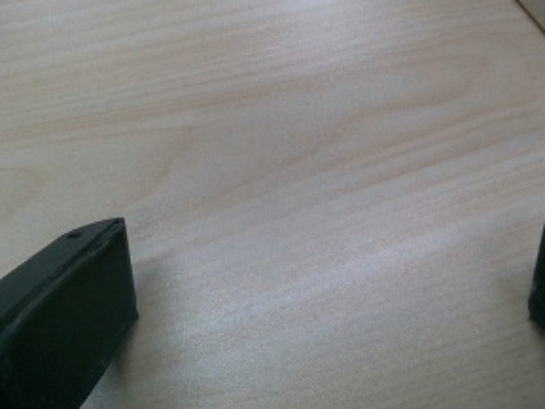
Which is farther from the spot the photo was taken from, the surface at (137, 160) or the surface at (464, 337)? The surface at (137, 160)
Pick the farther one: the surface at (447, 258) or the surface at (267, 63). The surface at (267, 63)
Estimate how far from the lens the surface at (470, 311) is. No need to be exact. 93 mm
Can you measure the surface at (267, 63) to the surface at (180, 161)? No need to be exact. 44 mm
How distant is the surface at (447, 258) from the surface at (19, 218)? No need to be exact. 110 mm
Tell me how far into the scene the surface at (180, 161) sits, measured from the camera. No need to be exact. 115 mm
